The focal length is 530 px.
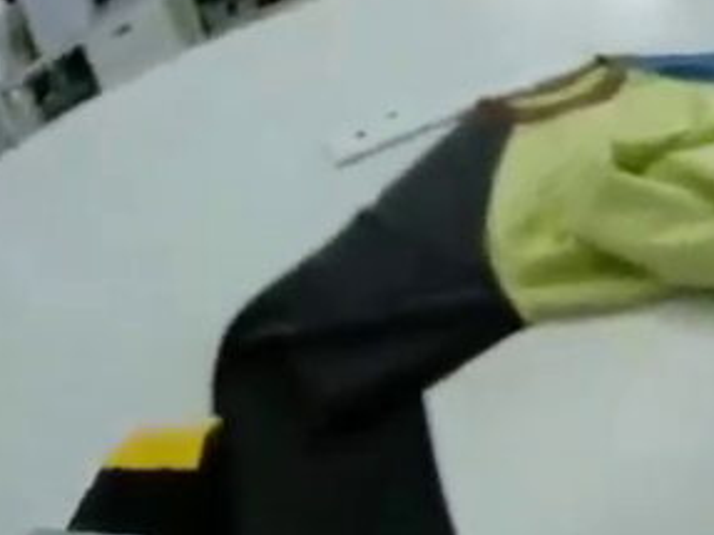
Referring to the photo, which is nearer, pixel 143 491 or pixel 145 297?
pixel 143 491

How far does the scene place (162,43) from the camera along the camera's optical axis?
6.404 ft

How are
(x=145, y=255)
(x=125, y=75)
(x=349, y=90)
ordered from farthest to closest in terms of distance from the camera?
(x=125, y=75) → (x=349, y=90) → (x=145, y=255)

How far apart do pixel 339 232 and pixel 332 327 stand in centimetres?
9.3

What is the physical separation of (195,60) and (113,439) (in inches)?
26.38

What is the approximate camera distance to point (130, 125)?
655 mm

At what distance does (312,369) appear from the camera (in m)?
0.248

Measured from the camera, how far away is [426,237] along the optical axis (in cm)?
30.3

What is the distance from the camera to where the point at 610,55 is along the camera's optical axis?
1.315 feet

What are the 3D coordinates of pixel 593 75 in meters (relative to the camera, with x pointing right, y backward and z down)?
(0.188, -0.379, -0.157)

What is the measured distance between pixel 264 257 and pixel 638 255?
230 mm

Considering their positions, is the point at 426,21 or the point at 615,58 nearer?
the point at 615,58

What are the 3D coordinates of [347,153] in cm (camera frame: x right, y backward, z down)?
(-0.9, -41.1, -8.9)

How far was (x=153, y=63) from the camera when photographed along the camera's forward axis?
1975 millimetres

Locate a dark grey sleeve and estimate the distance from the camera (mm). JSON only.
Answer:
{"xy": [339, 469], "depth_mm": 220}

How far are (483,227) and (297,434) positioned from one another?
0.154 meters

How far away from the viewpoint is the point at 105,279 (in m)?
0.399

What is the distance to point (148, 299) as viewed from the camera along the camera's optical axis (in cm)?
35.9
